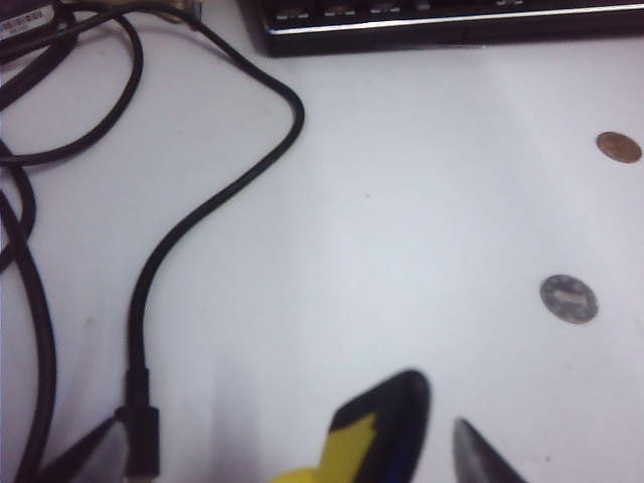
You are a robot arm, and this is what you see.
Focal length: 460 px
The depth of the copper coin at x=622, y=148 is 0.212 meters.
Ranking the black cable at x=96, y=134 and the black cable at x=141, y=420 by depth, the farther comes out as the black cable at x=96, y=134.
